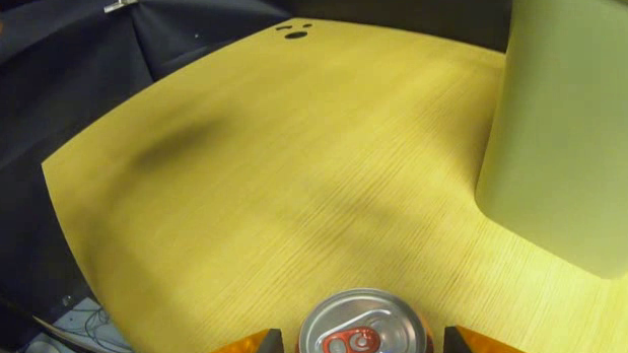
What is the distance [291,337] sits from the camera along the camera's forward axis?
208 mm

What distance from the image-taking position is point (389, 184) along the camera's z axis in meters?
0.312

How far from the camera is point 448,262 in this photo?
0.749ft

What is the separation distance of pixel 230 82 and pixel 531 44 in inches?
20.11

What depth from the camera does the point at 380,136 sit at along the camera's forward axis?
0.368m

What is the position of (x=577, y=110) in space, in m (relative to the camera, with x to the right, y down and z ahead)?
(0.151, -0.049, 0.139)

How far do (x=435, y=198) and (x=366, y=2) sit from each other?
0.586 meters

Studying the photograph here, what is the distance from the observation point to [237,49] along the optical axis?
0.709m

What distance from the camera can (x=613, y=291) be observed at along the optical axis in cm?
16.3

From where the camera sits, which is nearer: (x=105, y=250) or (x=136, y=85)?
(x=105, y=250)

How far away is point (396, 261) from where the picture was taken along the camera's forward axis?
24.0 centimetres

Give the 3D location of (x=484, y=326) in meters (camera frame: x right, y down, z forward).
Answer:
(0.117, 0.119, 0.182)

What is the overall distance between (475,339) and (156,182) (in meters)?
0.384

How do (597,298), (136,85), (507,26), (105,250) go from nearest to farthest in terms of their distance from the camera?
1. (597,298)
2. (105,250)
3. (507,26)
4. (136,85)

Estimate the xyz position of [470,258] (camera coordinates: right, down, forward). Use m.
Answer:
(0.122, 0.073, 0.227)

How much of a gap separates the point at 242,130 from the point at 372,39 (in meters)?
0.394

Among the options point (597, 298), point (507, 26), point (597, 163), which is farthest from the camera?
point (507, 26)

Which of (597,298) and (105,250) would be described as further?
(105,250)

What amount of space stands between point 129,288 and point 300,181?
0.714ft

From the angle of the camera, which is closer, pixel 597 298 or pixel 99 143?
pixel 597 298

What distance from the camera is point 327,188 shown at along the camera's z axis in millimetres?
319

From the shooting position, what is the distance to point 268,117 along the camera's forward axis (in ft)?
1.450

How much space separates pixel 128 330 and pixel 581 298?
1.284 feet
